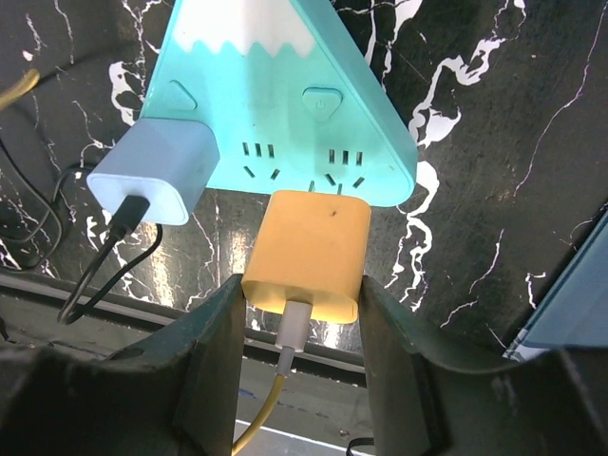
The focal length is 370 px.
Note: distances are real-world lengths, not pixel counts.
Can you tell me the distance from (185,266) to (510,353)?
25.1 centimetres

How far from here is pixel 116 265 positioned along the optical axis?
12.10 inches

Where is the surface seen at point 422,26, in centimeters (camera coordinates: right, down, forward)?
(5.1, -9.2, 16.5)

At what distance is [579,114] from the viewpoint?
173mm

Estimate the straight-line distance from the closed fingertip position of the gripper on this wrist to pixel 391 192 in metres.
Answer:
0.066

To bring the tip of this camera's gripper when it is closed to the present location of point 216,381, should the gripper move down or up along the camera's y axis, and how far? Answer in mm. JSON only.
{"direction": "down", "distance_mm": 18}

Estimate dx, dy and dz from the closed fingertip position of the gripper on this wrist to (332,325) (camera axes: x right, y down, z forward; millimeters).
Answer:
(22, 55, 147)

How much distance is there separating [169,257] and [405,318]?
23.5 centimetres

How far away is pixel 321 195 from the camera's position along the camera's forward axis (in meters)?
0.144

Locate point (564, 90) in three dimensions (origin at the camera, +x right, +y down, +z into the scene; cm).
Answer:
(11.8, -6.5, 16.8)

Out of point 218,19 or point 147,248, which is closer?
point 218,19

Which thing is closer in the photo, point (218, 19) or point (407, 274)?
point (218, 19)

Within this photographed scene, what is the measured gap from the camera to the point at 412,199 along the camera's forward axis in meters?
0.217

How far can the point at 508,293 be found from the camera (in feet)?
0.797

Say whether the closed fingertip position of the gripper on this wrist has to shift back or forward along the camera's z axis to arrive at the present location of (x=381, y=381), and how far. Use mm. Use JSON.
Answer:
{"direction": "back", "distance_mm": 52}

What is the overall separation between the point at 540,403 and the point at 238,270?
0.256m

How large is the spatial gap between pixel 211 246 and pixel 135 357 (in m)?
0.209

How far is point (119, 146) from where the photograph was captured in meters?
0.160

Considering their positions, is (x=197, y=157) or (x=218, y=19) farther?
(x=197, y=157)

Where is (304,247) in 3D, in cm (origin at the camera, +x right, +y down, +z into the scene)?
(-0.1, 0.5, 13.2)

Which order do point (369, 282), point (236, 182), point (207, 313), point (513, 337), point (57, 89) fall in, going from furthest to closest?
point (513, 337)
point (57, 89)
point (236, 182)
point (369, 282)
point (207, 313)

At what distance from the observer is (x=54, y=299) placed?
14.13 inches

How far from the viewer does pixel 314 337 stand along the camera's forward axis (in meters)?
0.312

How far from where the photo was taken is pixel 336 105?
0.152 meters

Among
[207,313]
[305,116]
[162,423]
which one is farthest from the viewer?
[305,116]

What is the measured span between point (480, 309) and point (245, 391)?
0.245m

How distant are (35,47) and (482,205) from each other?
10.53 inches
